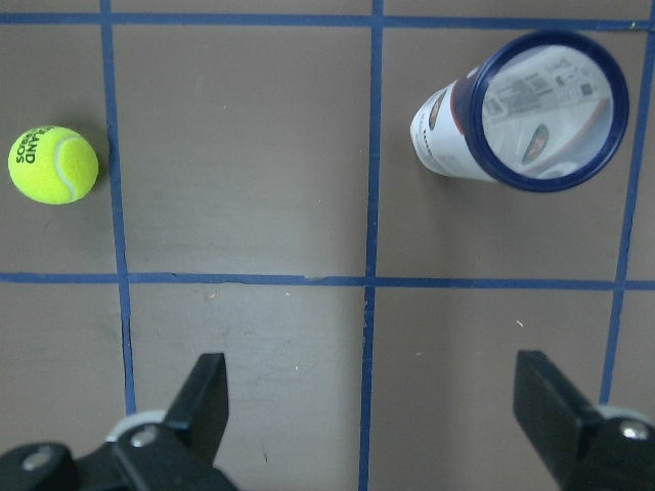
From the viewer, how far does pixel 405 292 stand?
461mm

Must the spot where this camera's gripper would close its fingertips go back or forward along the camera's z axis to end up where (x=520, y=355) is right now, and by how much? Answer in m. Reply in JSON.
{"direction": "back", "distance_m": 0.018}

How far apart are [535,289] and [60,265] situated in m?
0.457

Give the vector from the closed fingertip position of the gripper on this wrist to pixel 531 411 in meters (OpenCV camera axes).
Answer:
(0.042, 0.007, -0.028)

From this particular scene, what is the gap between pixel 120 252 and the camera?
17.95 inches

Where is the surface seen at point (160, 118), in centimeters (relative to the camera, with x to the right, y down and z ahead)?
(-15.9, -11.4, 43.2)

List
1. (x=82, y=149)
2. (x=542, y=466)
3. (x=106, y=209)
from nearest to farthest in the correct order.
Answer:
(x=82, y=149) → (x=106, y=209) → (x=542, y=466)

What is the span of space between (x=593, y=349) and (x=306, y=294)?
288 mm

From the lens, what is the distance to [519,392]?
141 mm

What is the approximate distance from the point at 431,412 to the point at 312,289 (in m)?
0.176

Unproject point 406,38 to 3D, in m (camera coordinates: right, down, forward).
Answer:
(0.062, -0.180, 0.418)

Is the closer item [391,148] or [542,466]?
[391,148]

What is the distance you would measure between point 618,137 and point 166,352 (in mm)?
422

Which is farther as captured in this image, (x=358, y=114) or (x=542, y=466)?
(x=542, y=466)

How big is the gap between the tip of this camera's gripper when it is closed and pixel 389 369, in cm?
33.2

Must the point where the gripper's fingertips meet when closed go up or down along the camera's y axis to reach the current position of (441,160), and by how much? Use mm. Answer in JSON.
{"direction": "up", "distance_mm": 99}

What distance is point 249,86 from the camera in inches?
16.80

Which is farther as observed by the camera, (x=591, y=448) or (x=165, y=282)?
(x=165, y=282)

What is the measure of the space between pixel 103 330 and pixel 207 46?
0.289 m

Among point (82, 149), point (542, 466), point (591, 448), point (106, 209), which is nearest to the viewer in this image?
point (591, 448)

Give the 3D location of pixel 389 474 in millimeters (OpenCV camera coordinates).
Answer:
(56, 240, 499)

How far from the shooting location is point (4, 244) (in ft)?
1.494

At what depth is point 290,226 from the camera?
45.0 centimetres

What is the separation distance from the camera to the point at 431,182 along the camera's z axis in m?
0.441

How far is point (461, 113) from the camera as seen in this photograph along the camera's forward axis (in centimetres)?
25.0

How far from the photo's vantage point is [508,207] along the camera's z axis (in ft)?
1.460

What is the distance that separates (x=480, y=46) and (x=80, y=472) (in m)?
0.429
